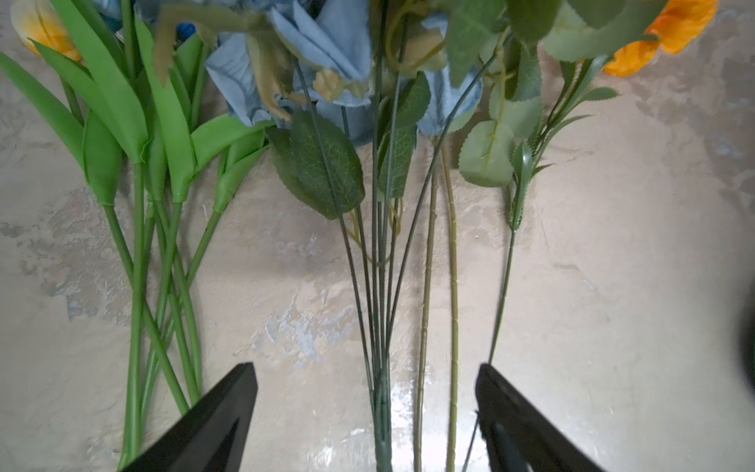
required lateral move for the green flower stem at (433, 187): Right.
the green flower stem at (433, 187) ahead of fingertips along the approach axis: 12 centimeters.
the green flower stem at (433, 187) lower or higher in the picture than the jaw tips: Higher.
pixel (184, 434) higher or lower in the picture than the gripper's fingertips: Lower.
